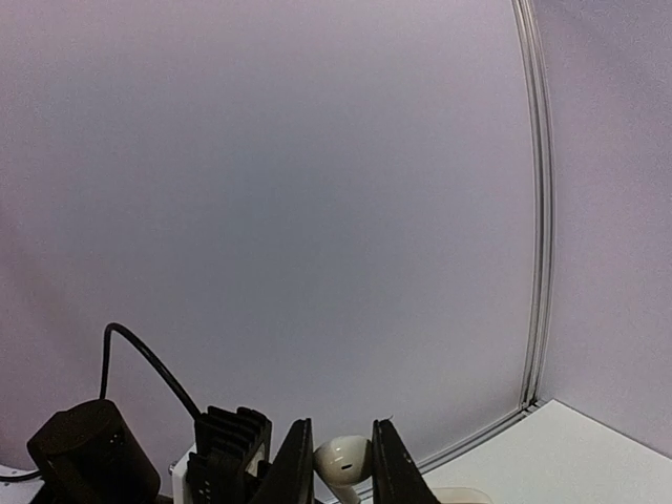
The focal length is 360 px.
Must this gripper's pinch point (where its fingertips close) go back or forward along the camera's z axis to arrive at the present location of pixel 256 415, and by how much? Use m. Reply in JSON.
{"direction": "forward", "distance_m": 0.035}

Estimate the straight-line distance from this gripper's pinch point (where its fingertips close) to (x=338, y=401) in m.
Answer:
0.452

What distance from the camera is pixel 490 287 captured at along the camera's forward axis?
60.0 cm

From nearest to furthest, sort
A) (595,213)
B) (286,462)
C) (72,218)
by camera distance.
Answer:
(286,462), (72,218), (595,213)

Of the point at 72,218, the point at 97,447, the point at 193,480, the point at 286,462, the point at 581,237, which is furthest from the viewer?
the point at 581,237

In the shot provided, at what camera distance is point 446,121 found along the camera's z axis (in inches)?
20.23

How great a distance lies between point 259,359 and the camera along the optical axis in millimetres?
453

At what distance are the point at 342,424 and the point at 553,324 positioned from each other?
47.1 cm

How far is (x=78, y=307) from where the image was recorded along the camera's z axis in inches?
13.86

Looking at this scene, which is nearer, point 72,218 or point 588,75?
point 72,218

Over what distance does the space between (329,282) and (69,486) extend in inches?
15.12

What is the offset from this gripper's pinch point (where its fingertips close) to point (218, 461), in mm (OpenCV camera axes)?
(-43, 22, 14)

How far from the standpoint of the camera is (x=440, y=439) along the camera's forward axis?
615 millimetres

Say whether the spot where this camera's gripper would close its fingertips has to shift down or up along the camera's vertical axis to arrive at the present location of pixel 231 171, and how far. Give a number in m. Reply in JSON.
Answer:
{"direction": "up", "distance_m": 0.147}

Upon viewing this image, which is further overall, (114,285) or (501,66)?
(501,66)

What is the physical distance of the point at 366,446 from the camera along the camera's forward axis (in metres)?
0.088

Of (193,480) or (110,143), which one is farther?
(110,143)

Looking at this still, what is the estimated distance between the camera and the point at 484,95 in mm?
537

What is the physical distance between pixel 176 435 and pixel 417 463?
1.419 feet

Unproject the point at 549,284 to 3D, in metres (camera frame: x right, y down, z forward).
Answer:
(0.428, 0.066, 0.636)

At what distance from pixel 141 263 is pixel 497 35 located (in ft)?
2.255

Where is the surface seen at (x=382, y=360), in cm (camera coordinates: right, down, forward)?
(6.9, 16.8, 52.9)

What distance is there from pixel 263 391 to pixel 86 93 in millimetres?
445

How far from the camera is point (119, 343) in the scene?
37.7cm

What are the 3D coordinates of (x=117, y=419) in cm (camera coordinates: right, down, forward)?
(-12.4, 9.4, 15.9)

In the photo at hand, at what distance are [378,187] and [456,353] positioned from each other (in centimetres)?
32.4

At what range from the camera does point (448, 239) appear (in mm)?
545
